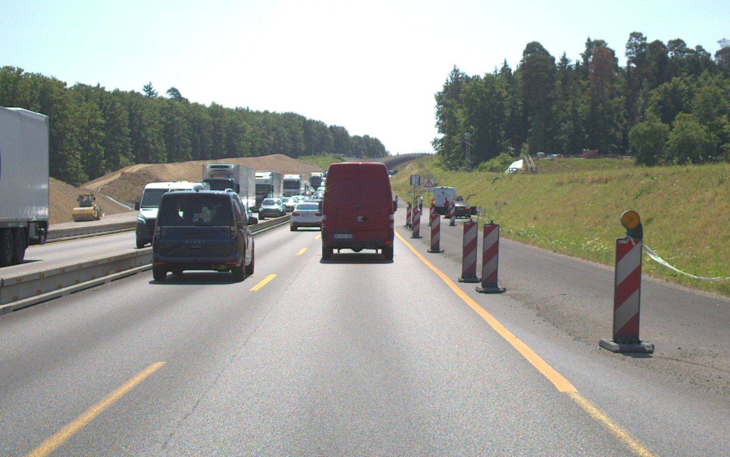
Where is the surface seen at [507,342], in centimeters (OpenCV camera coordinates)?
(162, 128, 1636)

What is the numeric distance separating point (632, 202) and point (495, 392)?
175ft

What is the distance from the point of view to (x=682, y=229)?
49.4 m

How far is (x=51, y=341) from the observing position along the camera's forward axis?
16.2 meters

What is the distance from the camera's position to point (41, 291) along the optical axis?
21883 mm

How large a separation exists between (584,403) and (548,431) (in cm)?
142

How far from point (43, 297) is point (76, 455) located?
518 inches

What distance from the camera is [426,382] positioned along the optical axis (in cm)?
1264

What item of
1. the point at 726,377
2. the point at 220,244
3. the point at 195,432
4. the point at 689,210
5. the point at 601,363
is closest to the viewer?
the point at 195,432

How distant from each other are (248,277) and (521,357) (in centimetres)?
1366

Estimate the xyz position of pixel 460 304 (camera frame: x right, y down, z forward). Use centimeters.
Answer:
(148, 117, 2238)

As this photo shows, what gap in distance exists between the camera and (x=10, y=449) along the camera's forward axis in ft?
29.8

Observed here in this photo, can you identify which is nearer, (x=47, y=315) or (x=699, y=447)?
(x=699, y=447)

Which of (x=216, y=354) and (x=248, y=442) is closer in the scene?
(x=248, y=442)

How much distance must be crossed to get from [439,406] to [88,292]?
1483cm

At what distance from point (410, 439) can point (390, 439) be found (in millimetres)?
181

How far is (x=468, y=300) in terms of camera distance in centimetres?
2340

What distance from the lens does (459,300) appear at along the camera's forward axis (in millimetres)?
23431

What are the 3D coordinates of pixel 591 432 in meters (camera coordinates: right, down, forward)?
(1.57, 1.40, 10.01)

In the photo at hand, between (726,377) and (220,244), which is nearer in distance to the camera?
(726,377)

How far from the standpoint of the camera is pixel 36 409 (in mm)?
10808

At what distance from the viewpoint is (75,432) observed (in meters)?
9.70

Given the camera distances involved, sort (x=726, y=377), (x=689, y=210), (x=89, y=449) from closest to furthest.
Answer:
(x=89, y=449)
(x=726, y=377)
(x=689, y=210)
